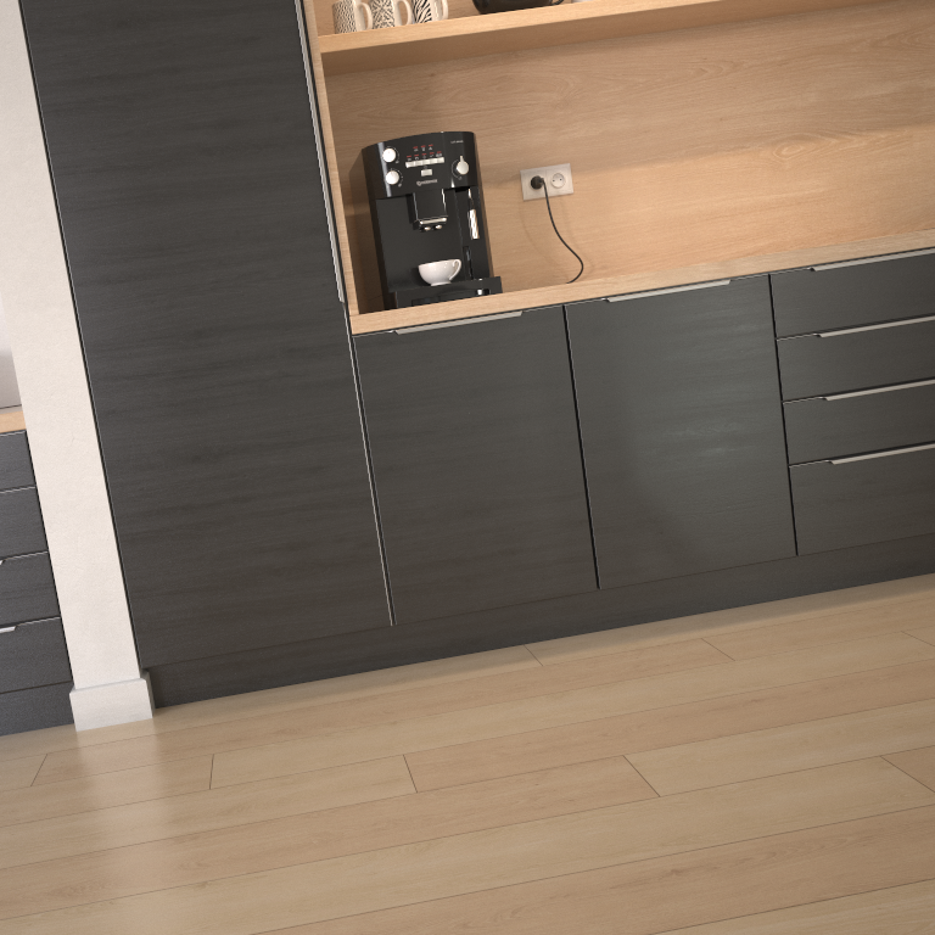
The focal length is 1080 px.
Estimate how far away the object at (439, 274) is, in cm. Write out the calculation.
Edge pixels: (419, 273), (461, 267)
Physical span ≈ 10.1 cm
Apparent span = √((461 - 419)² + (273 - 267)²) = 42 px
Distance = focal length × physical span / apparent span = 1080 × 10.1 / 42 = 259.7 cm
